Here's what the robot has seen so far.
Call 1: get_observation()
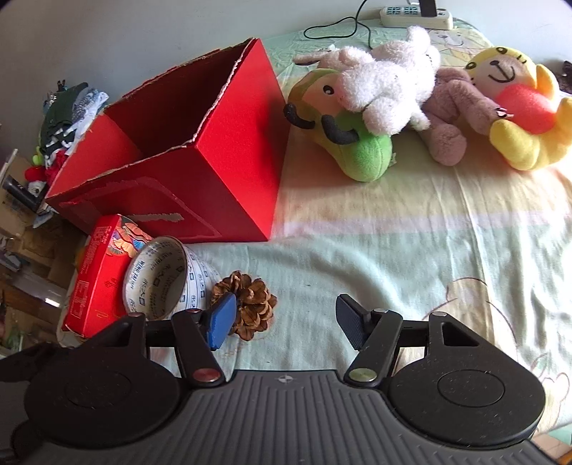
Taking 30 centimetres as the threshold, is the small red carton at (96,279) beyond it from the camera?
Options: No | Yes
No
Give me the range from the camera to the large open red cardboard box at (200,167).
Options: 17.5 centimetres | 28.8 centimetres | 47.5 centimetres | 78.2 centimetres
17.5 centimetres
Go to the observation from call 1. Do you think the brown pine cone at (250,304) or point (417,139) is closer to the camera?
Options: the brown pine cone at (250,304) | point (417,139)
the brown pine cone at (250,304)
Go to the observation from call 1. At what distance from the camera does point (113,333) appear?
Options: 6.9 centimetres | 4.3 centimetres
6.9 centimetres
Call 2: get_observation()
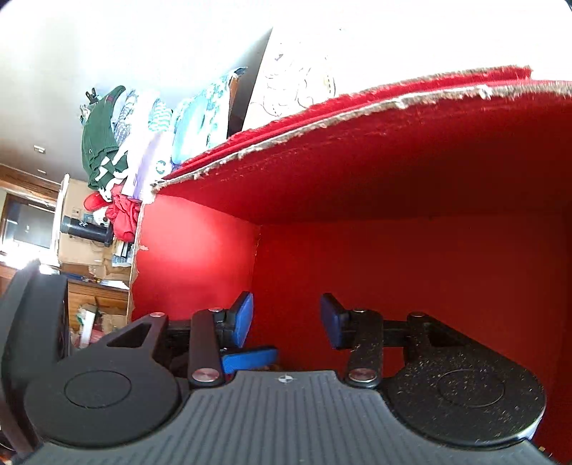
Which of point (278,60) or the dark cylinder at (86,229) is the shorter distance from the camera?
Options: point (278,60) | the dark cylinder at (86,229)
point (278,60)
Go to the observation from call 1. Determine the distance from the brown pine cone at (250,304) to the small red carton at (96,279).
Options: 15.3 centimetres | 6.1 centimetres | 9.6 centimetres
15.3 centimetres
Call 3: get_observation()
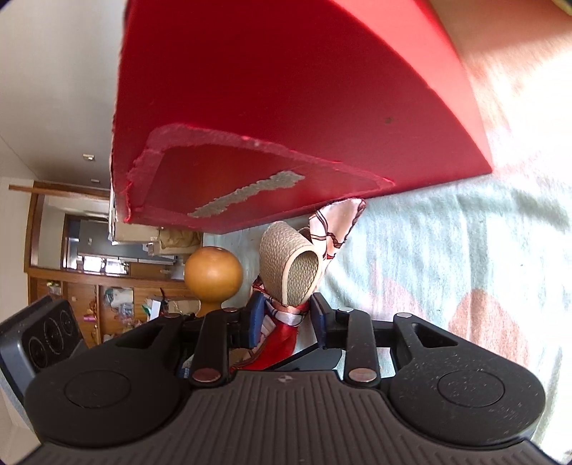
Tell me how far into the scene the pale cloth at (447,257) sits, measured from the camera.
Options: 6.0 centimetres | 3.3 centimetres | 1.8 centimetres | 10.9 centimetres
10.9 centimetres
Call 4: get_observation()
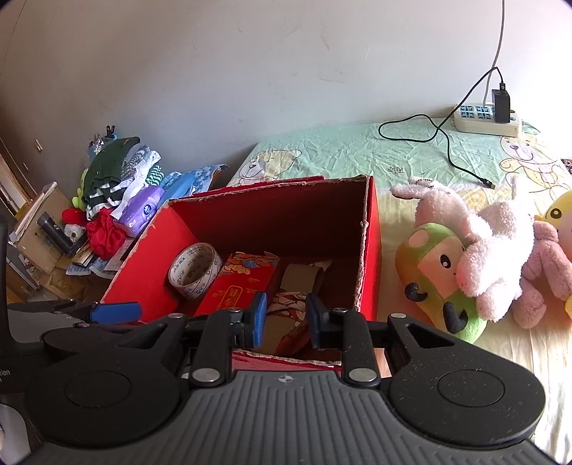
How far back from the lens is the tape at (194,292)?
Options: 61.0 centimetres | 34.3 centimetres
34.3 centimetres
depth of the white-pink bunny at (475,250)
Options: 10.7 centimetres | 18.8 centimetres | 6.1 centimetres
18.8 centimetres
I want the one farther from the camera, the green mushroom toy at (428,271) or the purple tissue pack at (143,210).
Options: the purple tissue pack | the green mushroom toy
the purple tissue pack
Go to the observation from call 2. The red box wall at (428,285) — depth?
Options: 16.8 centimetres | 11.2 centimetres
16.8 centimetres
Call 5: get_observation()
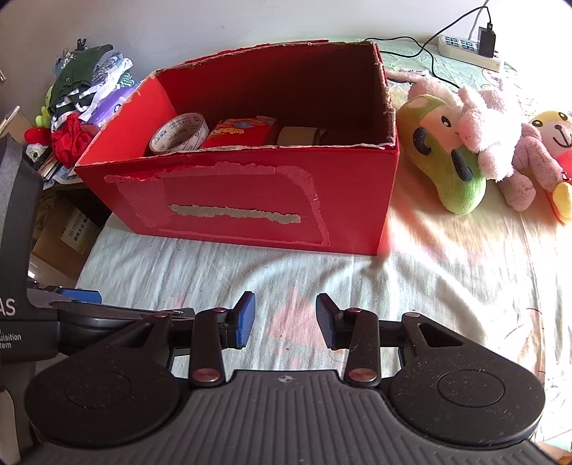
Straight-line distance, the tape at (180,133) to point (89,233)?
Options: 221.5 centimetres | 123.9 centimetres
123.9 centimetres
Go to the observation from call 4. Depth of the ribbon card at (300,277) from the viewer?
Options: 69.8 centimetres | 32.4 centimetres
32.4 centimetres
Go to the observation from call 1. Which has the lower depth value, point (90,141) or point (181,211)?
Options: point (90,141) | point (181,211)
point (181,211)
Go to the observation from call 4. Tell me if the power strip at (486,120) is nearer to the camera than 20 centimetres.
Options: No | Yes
No
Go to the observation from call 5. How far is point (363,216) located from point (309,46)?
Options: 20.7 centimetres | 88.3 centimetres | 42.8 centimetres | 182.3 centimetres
20.7 centimetres
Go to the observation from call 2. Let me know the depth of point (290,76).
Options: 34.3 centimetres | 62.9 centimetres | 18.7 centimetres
34.3 centimetres
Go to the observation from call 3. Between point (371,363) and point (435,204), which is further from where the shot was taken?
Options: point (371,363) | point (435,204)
point (435,204)
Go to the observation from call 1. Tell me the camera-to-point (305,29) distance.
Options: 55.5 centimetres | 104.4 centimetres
55.5 centimetres
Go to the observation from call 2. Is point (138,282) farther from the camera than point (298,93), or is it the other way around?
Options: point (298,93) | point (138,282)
point (298,93)
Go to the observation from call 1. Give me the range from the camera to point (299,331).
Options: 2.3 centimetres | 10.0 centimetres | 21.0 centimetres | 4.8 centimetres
21.0 centimetres
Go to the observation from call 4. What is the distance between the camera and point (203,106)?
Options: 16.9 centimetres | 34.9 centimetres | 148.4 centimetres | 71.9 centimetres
71.9 centimetres
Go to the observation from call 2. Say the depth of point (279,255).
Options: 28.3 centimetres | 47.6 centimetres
28.3 centimetres
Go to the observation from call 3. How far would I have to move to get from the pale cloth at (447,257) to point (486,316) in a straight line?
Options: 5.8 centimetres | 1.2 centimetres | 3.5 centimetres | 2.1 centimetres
3.5 centimetres
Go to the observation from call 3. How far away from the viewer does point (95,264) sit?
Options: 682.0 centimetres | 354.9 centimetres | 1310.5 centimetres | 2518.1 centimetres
354.9 centimetres
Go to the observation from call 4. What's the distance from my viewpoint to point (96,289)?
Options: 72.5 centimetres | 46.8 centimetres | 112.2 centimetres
112.2 centimetres
